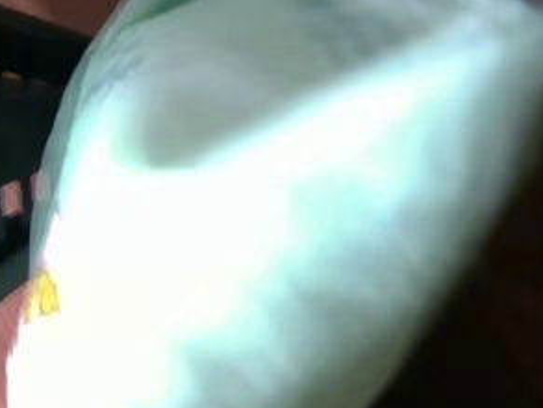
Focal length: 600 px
What's the difference between how far the point at (30, 63) is and how far the point at (245, 345) is from the camera? Round it.
Answer:
The point at (30, 63) is farther from the camera than the point at (245, 345) by 2 cm.
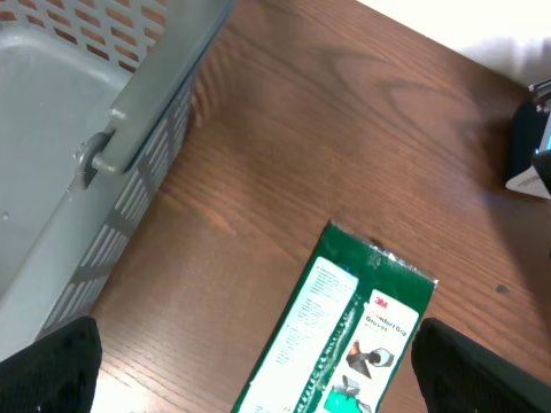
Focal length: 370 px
What's the difference between how far the point at (266, 263) is and how far the point at (416, 356) is from the camera? Round it.
Answer:
The point at (266, 263) is farther from the camera than the point at (416, 356) by 31 cm.
